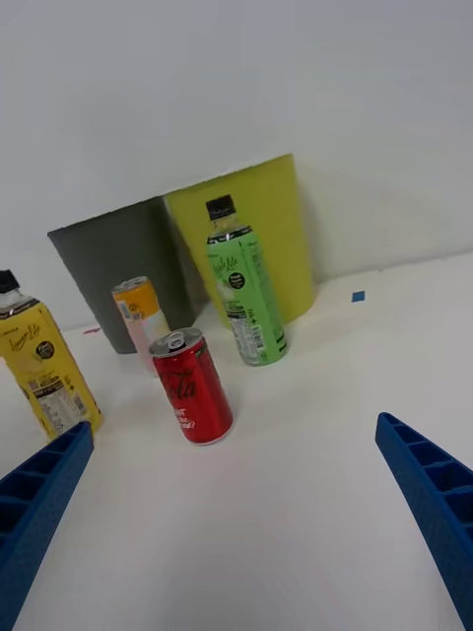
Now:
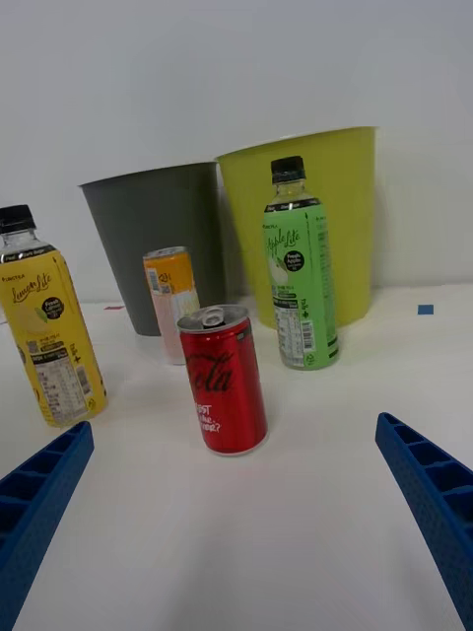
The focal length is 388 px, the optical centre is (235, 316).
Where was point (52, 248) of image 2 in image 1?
[37, 301]
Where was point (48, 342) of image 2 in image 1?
[46, 378]
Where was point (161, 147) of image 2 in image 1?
[111, 182]
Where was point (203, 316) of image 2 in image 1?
[168, 341]
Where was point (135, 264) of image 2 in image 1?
[106, 294]
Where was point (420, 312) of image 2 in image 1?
[354, 299]
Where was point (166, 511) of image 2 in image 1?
[162, 493]
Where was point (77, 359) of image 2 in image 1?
[72, 387]
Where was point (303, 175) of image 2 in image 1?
[233, 211]
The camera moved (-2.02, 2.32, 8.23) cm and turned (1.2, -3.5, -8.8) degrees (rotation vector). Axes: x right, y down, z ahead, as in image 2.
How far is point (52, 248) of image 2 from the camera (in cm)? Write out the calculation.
Match in image 1: (37, 301)
Lens distortion: small
With the camera's turn undone = (37, 301) rotated by (-1.2, 3.5, 8.8) degrees = (70, 282)
Parallax in y = 282 - 248 = 34 px
Pixels from centre = 282 - 316 = -34 px
Depth = (focal length * move down - pixels from centre * move ahead) / parallax = (388 * 2.32 - (-34) * 8.23) / 34 = (900.16 - (-279.82)) / 34 = 1179.98 / 34 = 34.7 cm
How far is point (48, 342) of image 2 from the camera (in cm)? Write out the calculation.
Match in image 1: (46, 378)
Lens distortion: small
With the camera's turn undone = (46, 378) rotated by (-1.2, 3.5, 8.8) degrees = (66, 357)
Parallax in x = 66 - 48 = 18 px
Pixels from centre = 66 - 235 = -169 px
Depth = (focal length * move right - pixels from centre * move ahead) / parallax = (388 * (-2.02) - (-169) * 8.23) / 18 = (-783.76 - (-1390.87)) / 18 = 607.11 / 18 = 33.7 cm
